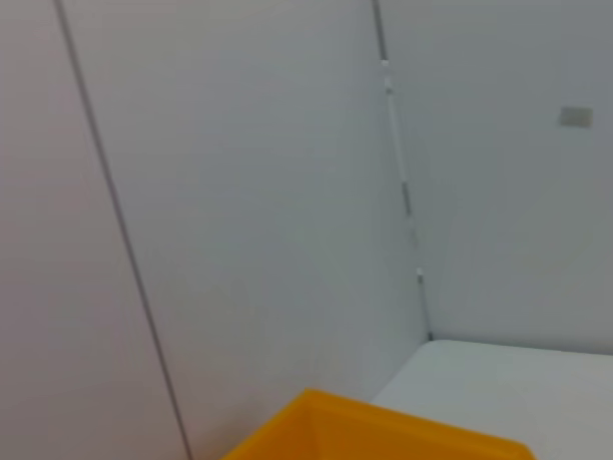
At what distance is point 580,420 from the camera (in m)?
0.581

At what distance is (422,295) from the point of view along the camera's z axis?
0.792m

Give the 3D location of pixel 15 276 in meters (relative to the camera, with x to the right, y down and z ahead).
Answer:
(-0.174, 0.028, 0.367)

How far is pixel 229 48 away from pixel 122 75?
0.377 ft

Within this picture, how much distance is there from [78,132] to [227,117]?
0.140 metres

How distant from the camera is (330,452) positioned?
0.493 meters

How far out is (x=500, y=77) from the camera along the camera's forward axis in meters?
0.655

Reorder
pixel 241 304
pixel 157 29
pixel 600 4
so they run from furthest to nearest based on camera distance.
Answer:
pixel 600 4 > pixel 241 304 > pixel 157 29

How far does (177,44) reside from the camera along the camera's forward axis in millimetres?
466

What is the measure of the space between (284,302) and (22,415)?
25.2 cm

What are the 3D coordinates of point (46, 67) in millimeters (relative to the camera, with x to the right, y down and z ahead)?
(-162, -102, 382)

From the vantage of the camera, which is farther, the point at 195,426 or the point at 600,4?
the point at 600,4

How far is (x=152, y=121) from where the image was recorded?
44.7cm

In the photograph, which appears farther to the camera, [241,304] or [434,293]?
[434,293]

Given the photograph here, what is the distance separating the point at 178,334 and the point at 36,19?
0.782 feet

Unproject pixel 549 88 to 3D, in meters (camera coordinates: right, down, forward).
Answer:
(0.248, -0.145, 0.634)

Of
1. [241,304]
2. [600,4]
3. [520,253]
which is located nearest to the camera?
[241,304]

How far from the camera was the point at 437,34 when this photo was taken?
26.63 inches

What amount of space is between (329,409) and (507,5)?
43.9 centimetres

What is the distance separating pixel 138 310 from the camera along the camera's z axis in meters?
0.437

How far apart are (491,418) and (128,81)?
0.463 meters

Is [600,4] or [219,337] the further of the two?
[600,4]

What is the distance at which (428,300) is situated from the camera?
793mm
